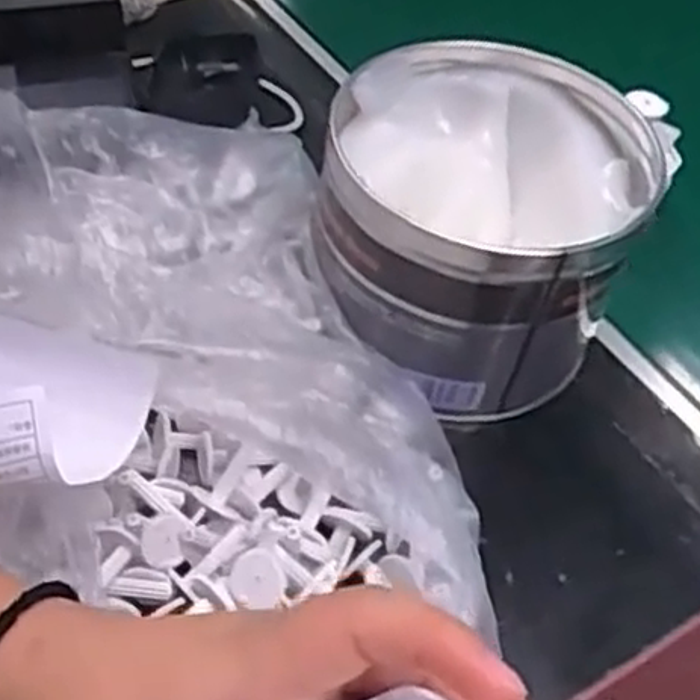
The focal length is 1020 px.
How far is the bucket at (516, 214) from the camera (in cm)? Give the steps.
Endpoints: (494, 41), (494, 421)
Actual size ≈ 16.0 cm
Size in the image = 421 − 41 = 380 px
Depth = focal length × actual size / size in the image = 1020 × 16.0 / 380 = 42.9 cm
